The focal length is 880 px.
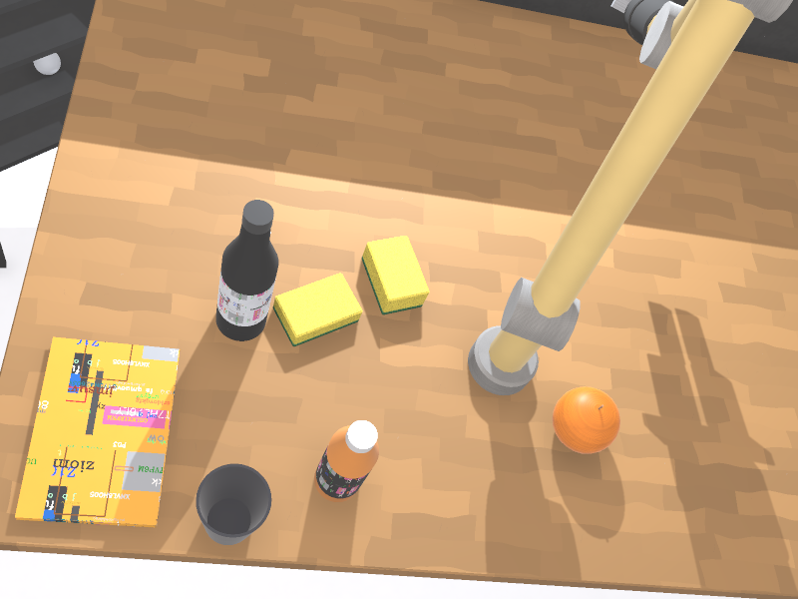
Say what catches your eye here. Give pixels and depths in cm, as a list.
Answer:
- book [100, 434]: 94.2 cm
- bottle [347, 461]: 87.9 cm

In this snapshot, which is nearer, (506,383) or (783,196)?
(506,383)

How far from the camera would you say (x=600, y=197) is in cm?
84.7

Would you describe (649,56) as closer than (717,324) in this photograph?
Yes

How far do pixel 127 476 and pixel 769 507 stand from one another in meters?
0.775

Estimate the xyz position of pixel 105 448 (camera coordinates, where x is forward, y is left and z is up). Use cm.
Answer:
(93.7, 31.4, -15.9)

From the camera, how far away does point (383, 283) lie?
107.9cm

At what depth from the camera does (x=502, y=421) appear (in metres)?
1.071

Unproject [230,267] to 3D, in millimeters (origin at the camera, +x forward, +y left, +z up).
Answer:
(918, 176, 34)

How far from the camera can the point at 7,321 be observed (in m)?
1.863

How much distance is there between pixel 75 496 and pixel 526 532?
1.629 feet

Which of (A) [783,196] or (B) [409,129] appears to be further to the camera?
(A) [783,196]

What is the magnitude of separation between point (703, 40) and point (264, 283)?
0.486m

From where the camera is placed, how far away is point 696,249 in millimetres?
1276

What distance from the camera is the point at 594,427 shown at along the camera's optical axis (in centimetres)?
101.8

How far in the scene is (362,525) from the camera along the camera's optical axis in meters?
0.971

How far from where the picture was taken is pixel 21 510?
0.888 meters

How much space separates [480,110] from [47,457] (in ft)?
2.521
